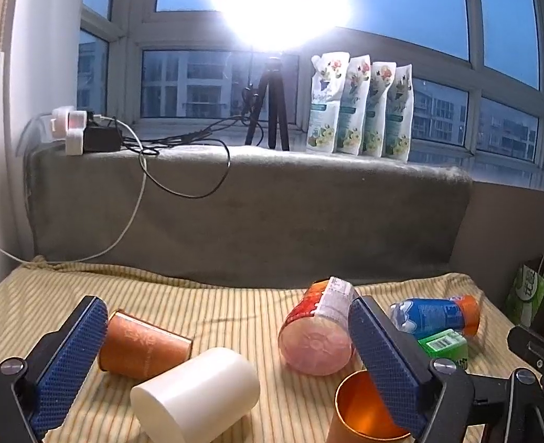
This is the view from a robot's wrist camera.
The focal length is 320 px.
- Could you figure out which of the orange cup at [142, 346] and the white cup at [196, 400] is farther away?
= orange cup
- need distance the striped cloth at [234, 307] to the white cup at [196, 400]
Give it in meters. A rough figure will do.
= 0.23
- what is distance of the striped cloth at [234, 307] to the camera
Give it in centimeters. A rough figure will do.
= 43
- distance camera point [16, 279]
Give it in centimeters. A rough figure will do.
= 38
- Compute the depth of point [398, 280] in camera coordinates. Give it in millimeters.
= 569
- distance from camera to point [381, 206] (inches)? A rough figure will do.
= 21
